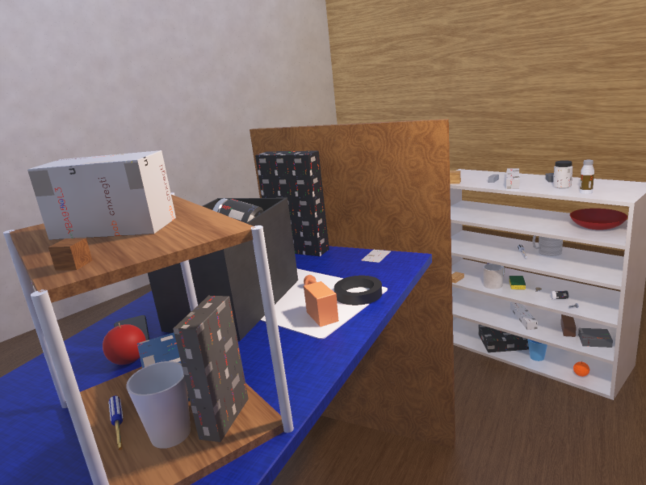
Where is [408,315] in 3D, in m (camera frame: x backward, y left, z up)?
(-1.656, -0.285, -0.243)

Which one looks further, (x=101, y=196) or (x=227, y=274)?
(x=227, y=274)

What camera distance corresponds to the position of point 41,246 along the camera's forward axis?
675mm

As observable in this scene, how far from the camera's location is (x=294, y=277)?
1262mm

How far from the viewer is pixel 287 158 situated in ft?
4.510

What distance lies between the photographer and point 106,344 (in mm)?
959

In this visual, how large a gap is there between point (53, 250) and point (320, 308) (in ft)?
1.858

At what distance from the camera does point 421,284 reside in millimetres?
1595

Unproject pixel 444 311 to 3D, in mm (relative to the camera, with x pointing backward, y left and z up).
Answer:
(-1590, -387, -220)

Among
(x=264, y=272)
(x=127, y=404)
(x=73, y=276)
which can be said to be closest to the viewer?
(x=73, y=276)

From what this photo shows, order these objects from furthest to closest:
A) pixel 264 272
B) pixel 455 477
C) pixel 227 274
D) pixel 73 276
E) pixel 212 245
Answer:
1. pixel 455 477
2. pixel 227 274
3. pixel 264 272
4. pixel 212 245
5. pixel 73 276

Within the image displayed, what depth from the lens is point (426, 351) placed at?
5.486 ft

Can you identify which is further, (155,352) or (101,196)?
(155,352)

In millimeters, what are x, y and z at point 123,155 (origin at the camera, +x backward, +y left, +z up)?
(-697, 278, 121)

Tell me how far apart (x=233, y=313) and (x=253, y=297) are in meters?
0.078

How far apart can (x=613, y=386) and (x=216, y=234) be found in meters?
1.846

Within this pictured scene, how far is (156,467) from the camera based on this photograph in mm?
696

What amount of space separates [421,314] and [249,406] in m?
0.941

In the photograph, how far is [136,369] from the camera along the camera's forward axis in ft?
3.095

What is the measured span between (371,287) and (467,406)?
104.9 cm

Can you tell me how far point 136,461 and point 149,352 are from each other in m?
0.196

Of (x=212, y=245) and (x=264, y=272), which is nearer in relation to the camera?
(x=212, y=245)

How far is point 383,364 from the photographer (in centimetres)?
177.5
